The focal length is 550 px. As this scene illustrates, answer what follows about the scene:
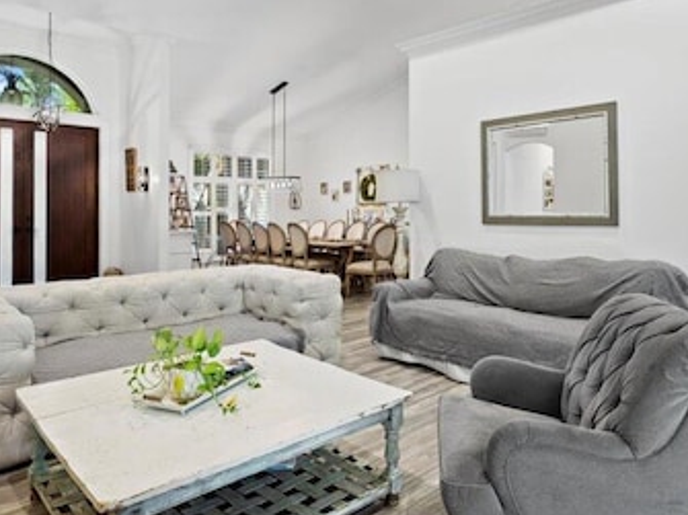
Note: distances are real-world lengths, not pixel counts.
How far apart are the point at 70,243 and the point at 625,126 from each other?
6473 mm

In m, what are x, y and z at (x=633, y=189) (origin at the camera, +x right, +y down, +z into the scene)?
(2.06, -0.49, 3.75)

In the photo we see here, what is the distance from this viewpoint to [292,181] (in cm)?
937

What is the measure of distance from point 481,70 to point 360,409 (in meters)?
3.50

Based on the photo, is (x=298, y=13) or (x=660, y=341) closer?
(x=660, y=341)

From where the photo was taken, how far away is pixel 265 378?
257 cm

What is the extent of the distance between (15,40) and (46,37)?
0.33 meters

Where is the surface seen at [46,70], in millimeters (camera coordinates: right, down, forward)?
(-3665, -2343, 6882)

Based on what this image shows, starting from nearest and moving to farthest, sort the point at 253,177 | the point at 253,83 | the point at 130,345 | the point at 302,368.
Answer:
1. the point at 302,368
2. the point at 130,345
3. the point at 253,83
4. the point at 253,177

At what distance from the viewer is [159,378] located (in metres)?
2.43

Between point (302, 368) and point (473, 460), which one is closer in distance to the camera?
point (473, 460)

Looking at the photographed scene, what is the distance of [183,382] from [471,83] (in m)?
3.67

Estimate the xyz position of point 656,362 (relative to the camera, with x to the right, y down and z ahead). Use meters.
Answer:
(0.95, 0.31, 1.66)

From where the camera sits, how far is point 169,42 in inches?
270

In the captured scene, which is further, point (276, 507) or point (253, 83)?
point (253, 83)

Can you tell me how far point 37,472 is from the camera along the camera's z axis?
2.49m

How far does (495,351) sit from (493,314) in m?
0.28

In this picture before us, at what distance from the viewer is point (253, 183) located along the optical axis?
35.4ft

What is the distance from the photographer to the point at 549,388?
224 cm

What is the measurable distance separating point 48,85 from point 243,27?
2.52 m

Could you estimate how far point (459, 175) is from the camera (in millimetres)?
4891

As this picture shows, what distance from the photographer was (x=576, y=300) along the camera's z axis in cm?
365

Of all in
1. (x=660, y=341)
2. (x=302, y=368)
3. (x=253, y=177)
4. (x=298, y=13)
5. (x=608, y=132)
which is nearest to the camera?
(x=660, y=341)
